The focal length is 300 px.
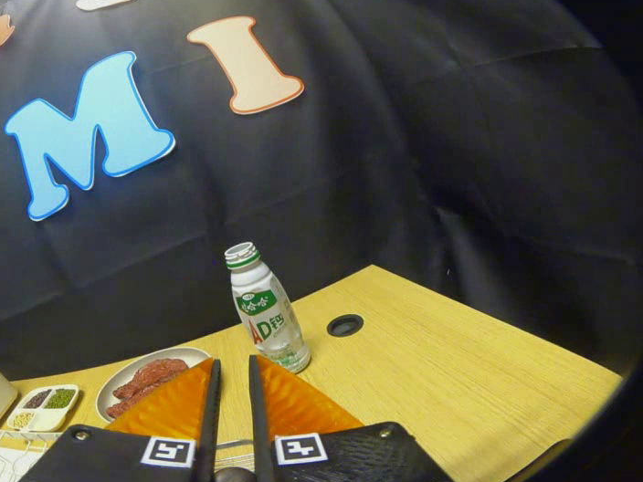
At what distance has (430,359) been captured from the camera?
0.317 meters

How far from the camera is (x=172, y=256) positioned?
51.3 centimetres

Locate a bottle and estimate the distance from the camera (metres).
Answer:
[268, 309], 0.328 metres

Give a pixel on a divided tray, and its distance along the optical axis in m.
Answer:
[45,407], 0.267 m

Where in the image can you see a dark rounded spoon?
(233, 480)

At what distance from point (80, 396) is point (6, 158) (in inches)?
23.55

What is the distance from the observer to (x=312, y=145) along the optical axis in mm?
588

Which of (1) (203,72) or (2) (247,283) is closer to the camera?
(2) (247,283)

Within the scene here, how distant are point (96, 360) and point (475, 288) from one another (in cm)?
91.2

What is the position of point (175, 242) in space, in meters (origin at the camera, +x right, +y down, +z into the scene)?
(-0.270, 0.003, 0.512)

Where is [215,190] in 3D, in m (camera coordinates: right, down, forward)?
(-0.195, -0.111, 0.527)

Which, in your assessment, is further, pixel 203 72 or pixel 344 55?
pixel 344 55

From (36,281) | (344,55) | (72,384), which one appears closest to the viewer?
(72,384)

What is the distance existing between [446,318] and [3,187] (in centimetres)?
86.6

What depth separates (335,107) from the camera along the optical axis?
598 mm

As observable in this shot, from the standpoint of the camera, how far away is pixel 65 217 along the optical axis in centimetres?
42.0

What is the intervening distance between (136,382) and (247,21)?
0.860 metres

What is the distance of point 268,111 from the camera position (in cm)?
54.5

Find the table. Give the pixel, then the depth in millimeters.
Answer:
(446, 384), 266 millimeters

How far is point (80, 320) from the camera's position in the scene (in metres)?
0.450

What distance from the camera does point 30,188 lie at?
37.8 cm
